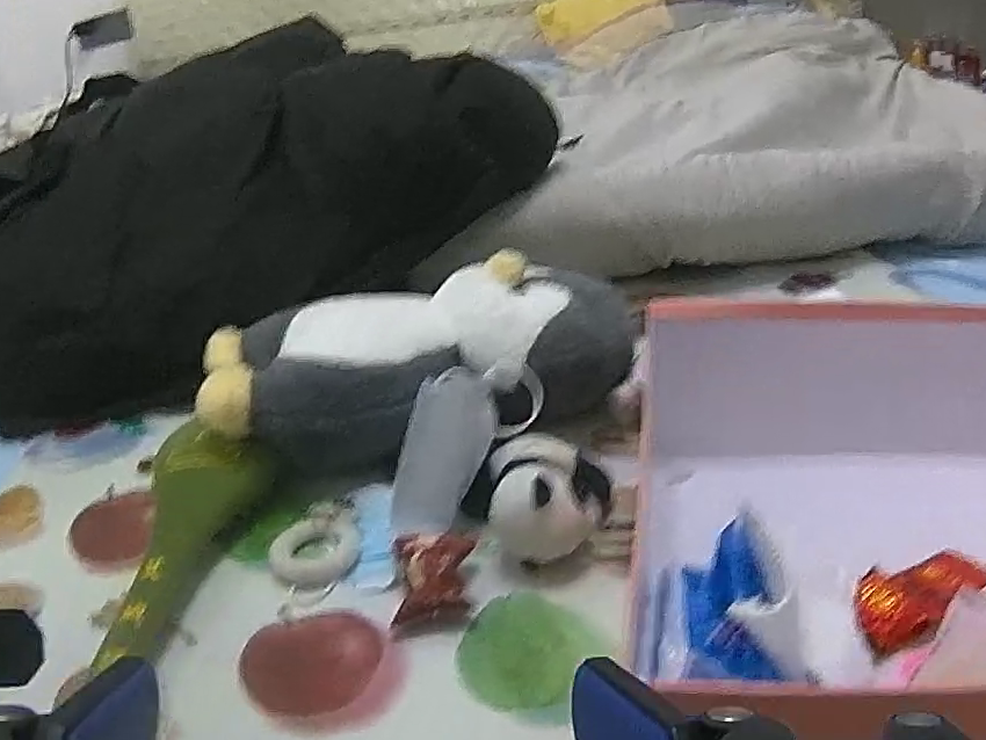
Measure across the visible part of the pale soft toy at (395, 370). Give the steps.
Physical size ~ 32.3 cm
Opposite edges: (200, 419), (628, 312)
Apparent size = sqrt((628 - 200)**2 + (419 - 312)**2) = 441 px
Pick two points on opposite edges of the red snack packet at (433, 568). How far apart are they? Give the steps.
Physical size ~ 5.4 cm
Opposite edges: (431, 624), (435, 536)
Apparent size = sqrt((435 - 431)**2 + (624 - 536)**2) = 88 px
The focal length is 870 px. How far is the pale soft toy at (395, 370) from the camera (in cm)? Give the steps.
Distance = focal length * physical size / apparent size = 870 * 32.3 / 441 = 63.7 cm
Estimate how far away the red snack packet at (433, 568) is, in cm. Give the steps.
Distance = focal length * physical size / apparent size = 870 * 5.4 / 88 = 53.4 cm
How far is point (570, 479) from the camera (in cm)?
51.4
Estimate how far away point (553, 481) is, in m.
0.500
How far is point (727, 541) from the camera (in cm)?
42.6
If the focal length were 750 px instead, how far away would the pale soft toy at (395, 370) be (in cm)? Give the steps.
Distance = focal length * physical size / apparent size = 750 * 32.3 / 441 = 54.9 cm
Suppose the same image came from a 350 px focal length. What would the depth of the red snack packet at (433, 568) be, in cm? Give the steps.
Distance = focal length * physical size / apparent size = 350 * 5.4 / 88 = 21.5 cm
